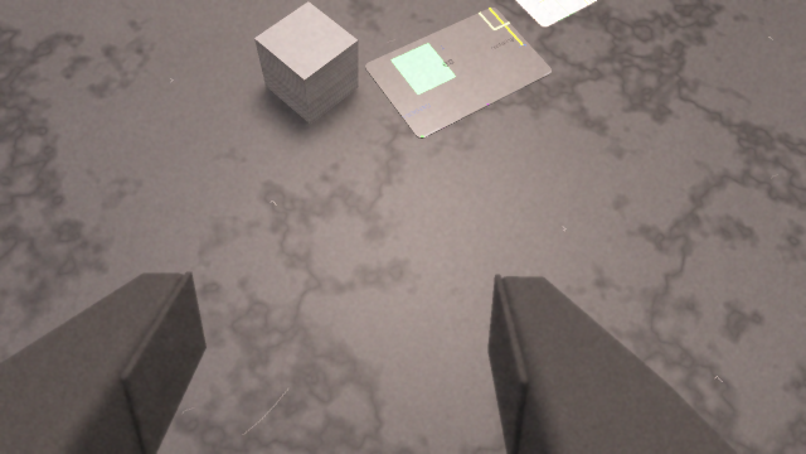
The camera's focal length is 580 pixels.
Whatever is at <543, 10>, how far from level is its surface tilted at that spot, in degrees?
0°.
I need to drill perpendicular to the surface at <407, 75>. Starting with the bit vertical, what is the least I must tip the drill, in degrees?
0°.
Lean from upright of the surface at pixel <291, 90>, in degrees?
0°.
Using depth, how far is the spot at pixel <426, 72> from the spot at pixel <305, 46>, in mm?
69 millimetres.
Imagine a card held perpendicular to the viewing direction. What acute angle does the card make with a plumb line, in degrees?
64°.
